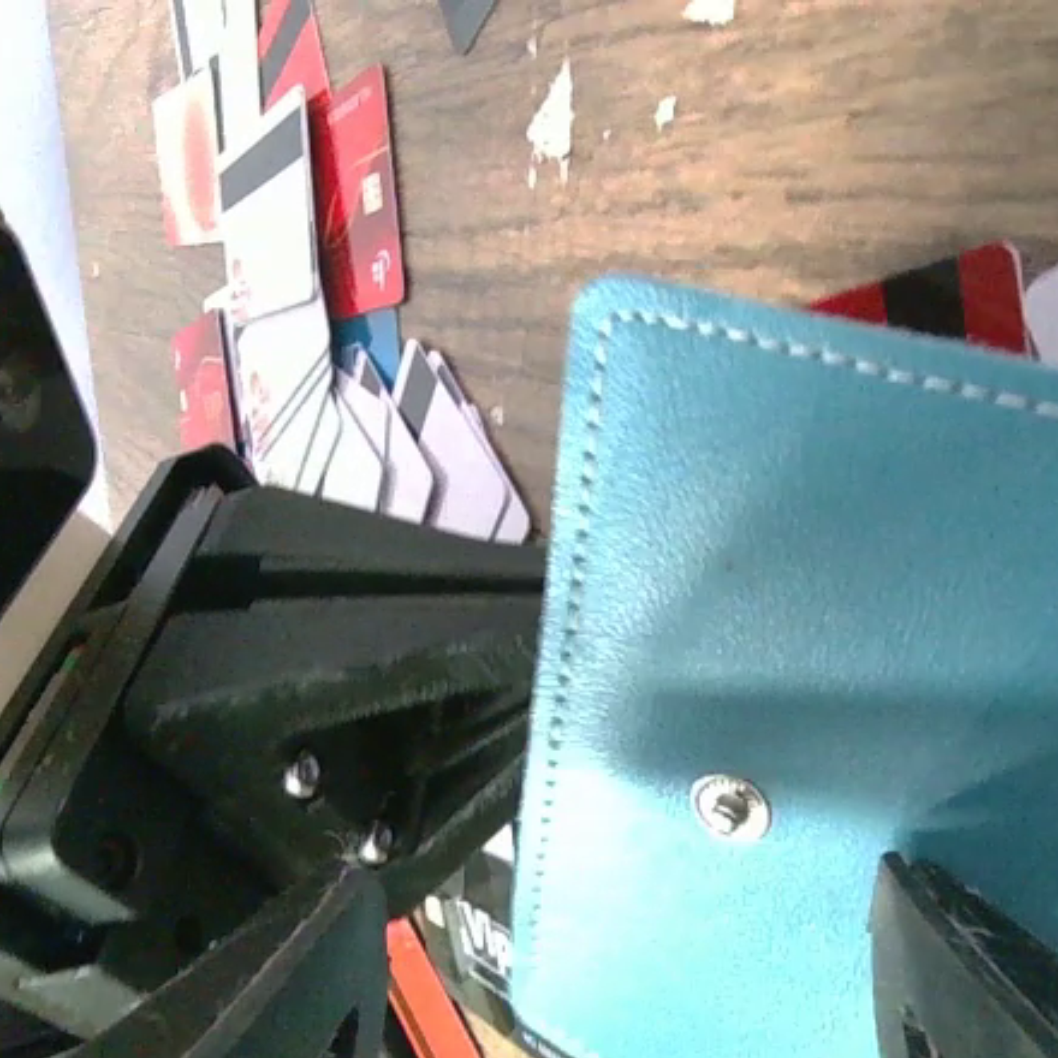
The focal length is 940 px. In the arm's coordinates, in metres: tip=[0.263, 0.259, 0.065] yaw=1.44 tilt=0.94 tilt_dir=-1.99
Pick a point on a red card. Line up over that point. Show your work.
Red card: at (354, 155)
Spot straight below the gripper: (744, 866)
Offset right in the image: about -0.170 m
Offset up in the image: about 0.109 m
Image right, in the arm's axes = (cos(yaw), sin(yaw)) = (cos(1.44), sin(1.44)) = (0.130, 0.991)
Image up, in the arm's axes = (-sin(yaw), cos(yaw)) = (-0.991, 0.130)
Move = offset right * image right + offset up * image up = -0.170 * (0.130, 0.991) + 0.109 * (-0.991, 0.130) = (-0.130, -0.154) m
Goal = tip + move = (0.263, 0.259) + (-0.130, -0.154) = (0.133, 0.105) m
Distance to move = sqrt((-0.130)^2 + (-0.154)^2) = 0.202 m
Lined up to begin with (within 0.02 m)? 0.202 >= 0.02, so no
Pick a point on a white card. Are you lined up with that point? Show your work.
White card: at (518, 515)
Spot straight below the gripper: (744, 866)
Offset right in the image: about -0.101 m
Offset up in the image: about 0.025 m
Image right, in the arm's axes = (cos(yaw), sin(yaw)) = (cos(1.44), sin(1.44)) = (0.130, 0.991)
Image up, in the arm's axes = (-sin(yaw), cos(yaw)) = (-0.991, 0.130)
Move = offset right * image right + offset up * image up = -0.101 * (0.130, 0.991) + 0.025 * (-0.991, 0.130) = (-0.038, -0.097) m
Goal = tip + move = (0.263, 0.259) + (-0.038, -0.097) = (0.225, 0.162) m
Distance to move = sqrt((-0.038)^2 + (-0.097)^2) = 0.104 m
Lined up (within 0.02 m)? 0.104 >= 0.02, so no
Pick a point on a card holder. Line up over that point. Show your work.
Card holder: at (1015, 623)
Spot straight below the gripper: (744, 866)
Offset right in the image: about 0.025 m
Offset up in the image: about 0.032 m
Image right, in the arm's axes = (cos(yaw), sin(yaw)) = (cos(1.44), sin(1.44)) = (0.130, 0.991)
Image up, in the arm's axes = (-sin(yaw), cos(yaw)) = (-0.991, 0.130)
Move = offset right * image right + offset up * image up = 0.025 * (0.130, 0.991) + 0.032 * (-0.991, 0.130) = (-0.028, 0.029) m
Goal = tip + move = (0.263, 0.259) + (-0.028, 0.029) = (0.235, 0.288) m
Distance to move = sqrt((-0.028)^2 + 0.029^2) = 0.040 m
Lined up to begin with (within 0.02 m)? 0.040 >= 0.02, so no
